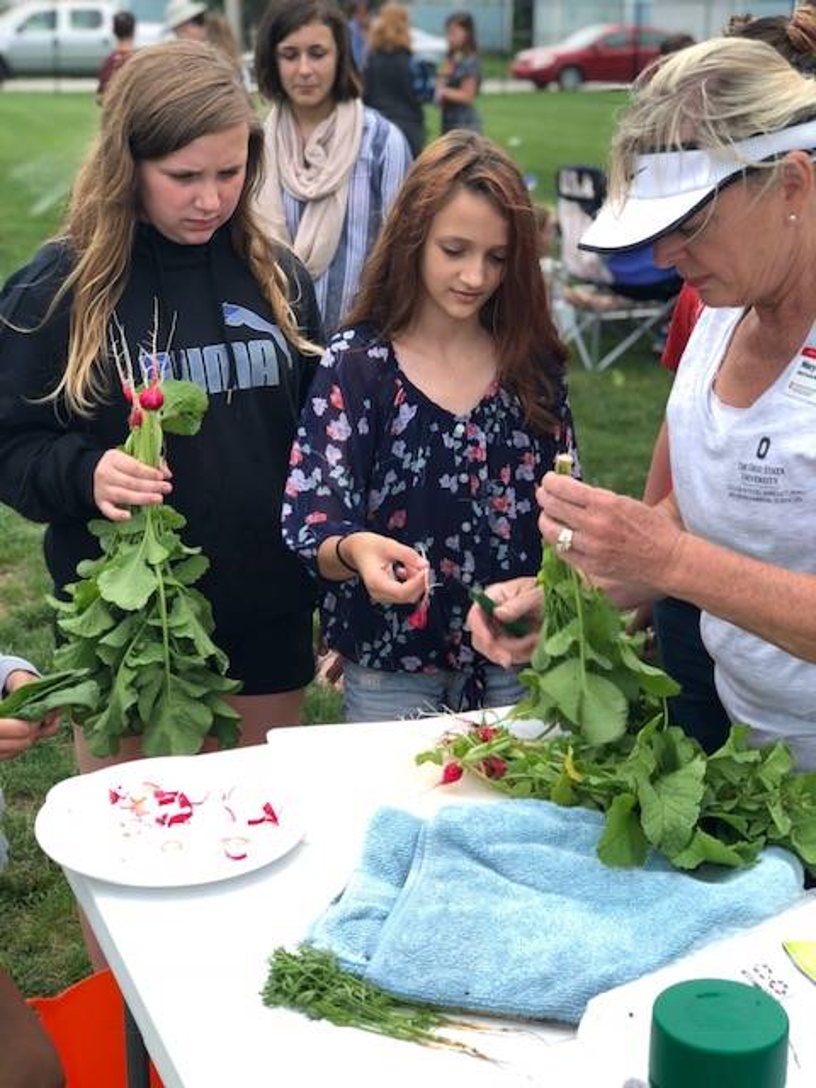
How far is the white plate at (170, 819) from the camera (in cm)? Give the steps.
Endpoints: (35, 837), (300, 810)
Real size ≈ 36.1 cm
Apparent size = √((300 - 35)² + (837 - 810)²) = 266 px
Focal length ≈ 1500 px
Distance = focal length × real size / apparent size = 1500 × 36.1 / 266 = 203.6 cm
